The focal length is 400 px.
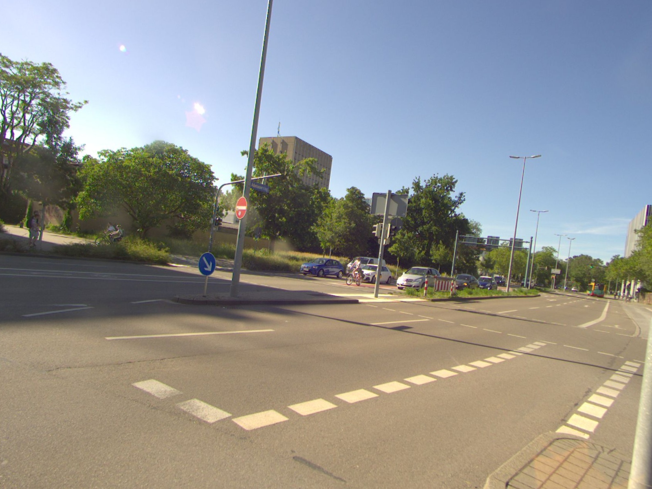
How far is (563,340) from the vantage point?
1124 centimetres

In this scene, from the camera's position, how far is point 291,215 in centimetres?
3961

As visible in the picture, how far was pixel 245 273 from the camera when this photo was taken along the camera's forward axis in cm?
2526

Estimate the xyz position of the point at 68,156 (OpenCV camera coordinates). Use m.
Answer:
(-12.28, -4.04, 19.39)

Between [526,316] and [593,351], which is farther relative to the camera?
[526,316]

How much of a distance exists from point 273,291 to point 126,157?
2065cm

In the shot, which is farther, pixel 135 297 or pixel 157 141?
pixel 157 141

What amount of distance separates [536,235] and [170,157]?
56037 mm

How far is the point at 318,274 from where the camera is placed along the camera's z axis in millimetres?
29928

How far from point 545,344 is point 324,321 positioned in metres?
5.61

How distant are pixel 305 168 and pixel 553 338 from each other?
37149 millimetres

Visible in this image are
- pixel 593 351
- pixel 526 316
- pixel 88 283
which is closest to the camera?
pixel 593 351

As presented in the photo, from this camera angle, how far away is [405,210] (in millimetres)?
17422

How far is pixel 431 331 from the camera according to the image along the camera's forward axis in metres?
10.0

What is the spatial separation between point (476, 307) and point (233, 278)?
12.0 metres

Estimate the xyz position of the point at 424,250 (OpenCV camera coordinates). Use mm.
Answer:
(18684, 1140, 76314)

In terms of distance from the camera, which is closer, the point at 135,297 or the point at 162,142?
the point at 135,297

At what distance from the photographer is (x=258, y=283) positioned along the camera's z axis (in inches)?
736

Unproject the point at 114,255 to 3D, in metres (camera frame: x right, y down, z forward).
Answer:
(-11.24, 0.56, 21.43)

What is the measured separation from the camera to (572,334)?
1293cm

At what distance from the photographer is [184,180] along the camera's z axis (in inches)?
1332

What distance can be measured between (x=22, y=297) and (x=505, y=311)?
1770 centimetres

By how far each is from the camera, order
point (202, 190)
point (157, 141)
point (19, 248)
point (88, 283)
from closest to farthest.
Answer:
point (88, 283) < point (19, 248) < point (202, 190) < point (157, 141)
